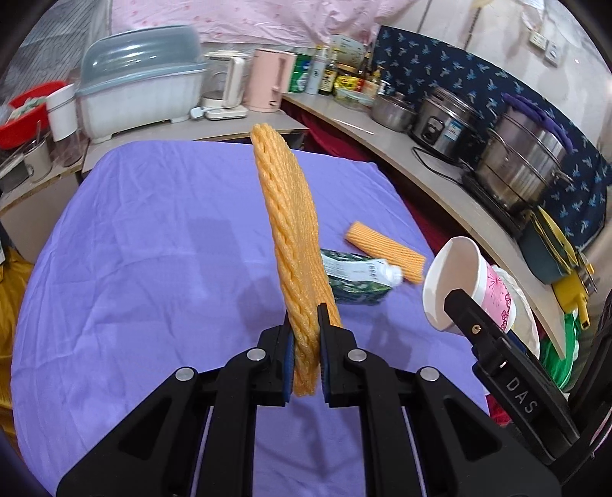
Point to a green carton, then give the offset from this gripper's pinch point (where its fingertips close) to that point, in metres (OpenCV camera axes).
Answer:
[356, 281], offset (0.058, 0.004, 0.138)

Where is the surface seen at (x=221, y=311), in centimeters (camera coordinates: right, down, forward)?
(-9.1, 6.7, 23.3)

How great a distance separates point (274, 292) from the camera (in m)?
0.268

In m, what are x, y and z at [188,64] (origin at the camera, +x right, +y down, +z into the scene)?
(-0.327, -0.508, 0.438)

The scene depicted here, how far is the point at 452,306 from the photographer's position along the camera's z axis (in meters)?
0.126

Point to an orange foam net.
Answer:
(291, 237)

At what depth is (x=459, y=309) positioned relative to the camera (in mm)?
118

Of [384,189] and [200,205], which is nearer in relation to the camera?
[200,205]

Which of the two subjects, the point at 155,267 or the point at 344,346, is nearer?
the point at 344,346

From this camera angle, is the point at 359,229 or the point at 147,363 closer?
the point at 147,363

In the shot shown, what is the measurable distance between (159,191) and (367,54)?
115.0 centimetres

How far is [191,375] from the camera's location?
6.0 centimetres

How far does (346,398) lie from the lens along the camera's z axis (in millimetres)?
61

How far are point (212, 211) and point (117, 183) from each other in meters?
0.204

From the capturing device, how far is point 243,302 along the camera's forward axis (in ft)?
0.813

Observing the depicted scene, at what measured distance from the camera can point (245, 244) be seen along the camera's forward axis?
30.2 cm

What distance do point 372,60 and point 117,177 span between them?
134.9 centimetres

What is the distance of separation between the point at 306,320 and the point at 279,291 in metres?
0.180

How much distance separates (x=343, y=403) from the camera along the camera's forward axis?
0.062m
